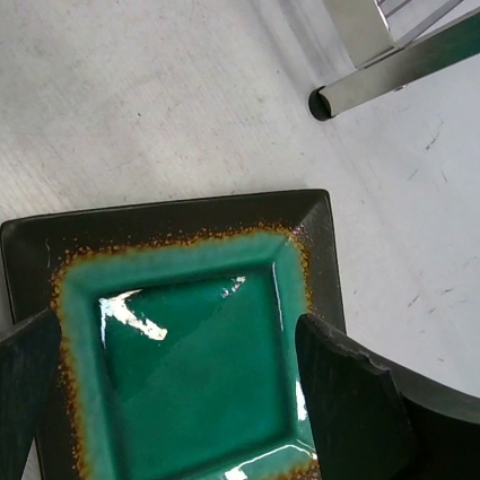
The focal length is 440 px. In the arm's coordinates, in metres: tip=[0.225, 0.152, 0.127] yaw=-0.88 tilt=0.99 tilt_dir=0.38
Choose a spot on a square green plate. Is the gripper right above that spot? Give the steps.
Square green plate: pixel (194, 382)
Going straight down, the gripper lands at: (103, 308)
Offset right in the picture ≈ 0.058 m
Offset up in the picture ≈ -0.046 m
Picture right, in the arm's axes = (cos(yaw), sin(yaw)) = (cos(-0.88), sin(-0.88)) = (0.637, -0.771)
Picture up, in the arm's axes = (-sin(yaw), cos(yaw)) = (0.771, 0.637)
Move = offset right · picture right + offset up · picture up = 0.058 · (0.637, -0.771) + (-0.046) · (0.771, 0.637) = (0.001, -0.074) m
Goal = tip + move = (0.225, 0.152) + (0.001, -0.074) = (0.226, 0.078) m
Distance to move = √(0.001² + (-0.074)²) = 0.074 m
Lined up (within 0.02 m)? 0.074 ≥ 0.02, so no
